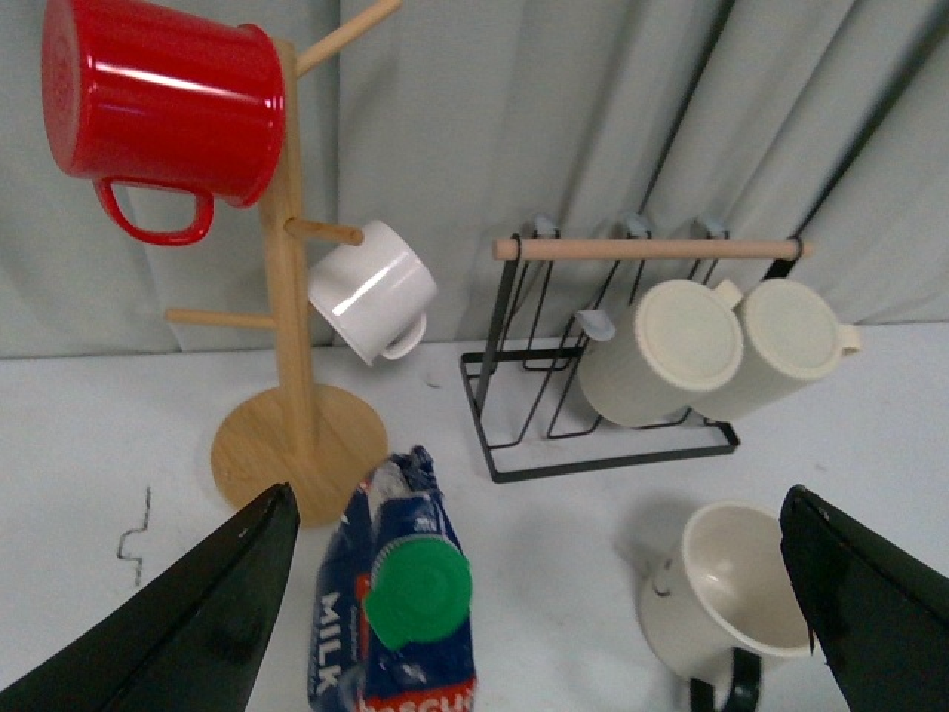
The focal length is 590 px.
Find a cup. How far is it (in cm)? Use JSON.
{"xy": [374, 288], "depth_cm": 35.2}
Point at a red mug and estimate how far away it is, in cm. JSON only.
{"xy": [163, 97], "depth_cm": 20.9}
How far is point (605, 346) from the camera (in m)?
0.40
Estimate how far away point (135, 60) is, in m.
0.20
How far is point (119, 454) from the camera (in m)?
0.42
